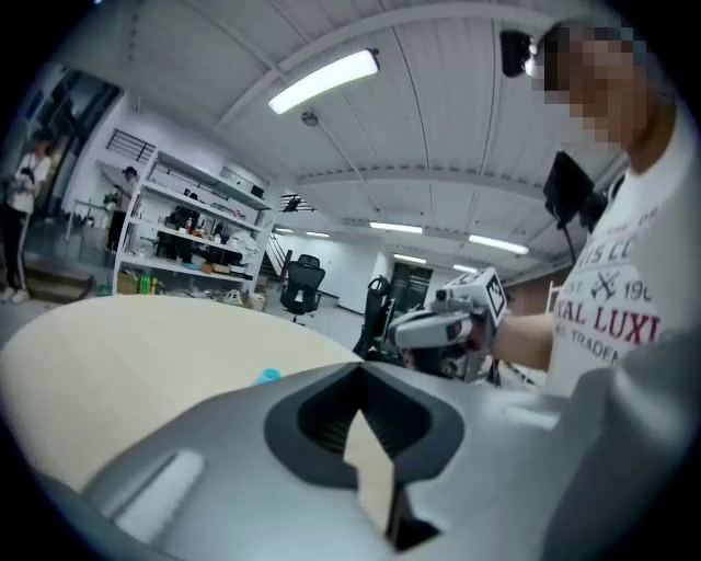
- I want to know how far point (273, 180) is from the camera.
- 2.84 m
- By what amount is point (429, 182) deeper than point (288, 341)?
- 1.45 m
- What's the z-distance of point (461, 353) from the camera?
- 0.19 m
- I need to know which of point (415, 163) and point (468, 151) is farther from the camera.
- point (415, 163)
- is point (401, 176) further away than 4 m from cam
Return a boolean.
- false
